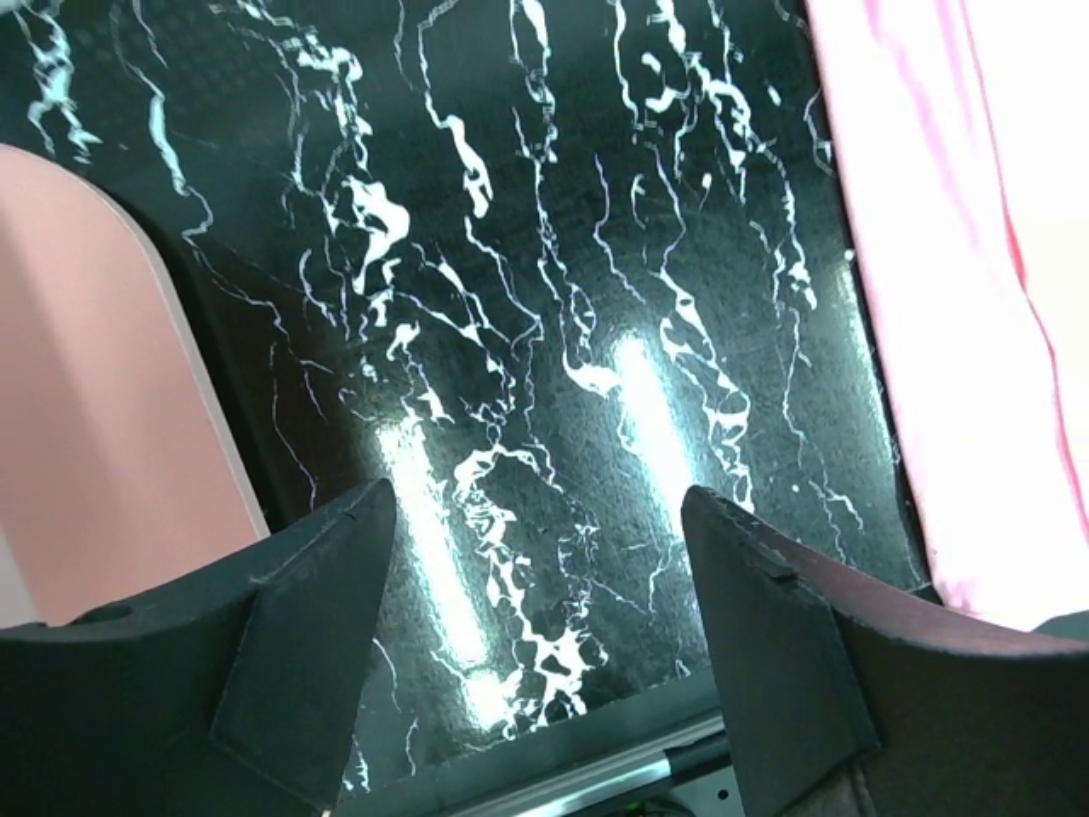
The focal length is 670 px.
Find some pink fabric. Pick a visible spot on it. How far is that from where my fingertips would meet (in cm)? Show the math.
Where the fingertips would meet: pixel (538, 501), depth ~ 14.9 cm
Pink fabric: pixel (962, 341), depth ~ 36.6 cm
Forward = object depth - fingertip depth = 36.6 - 14.9 = 21.7 cm
Right of the fingertips ~ 23.3 cm
Down from the fingertips ~ -6.0 cm
Distance = sqrt(forward**2 + right**2 + down**2) = sqrt(21.7**2 + 23.3**2 + (-6.0)**2) = 32.4 cm
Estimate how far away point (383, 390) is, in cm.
34.7
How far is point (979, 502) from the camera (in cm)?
37.9
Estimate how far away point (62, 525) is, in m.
0.307
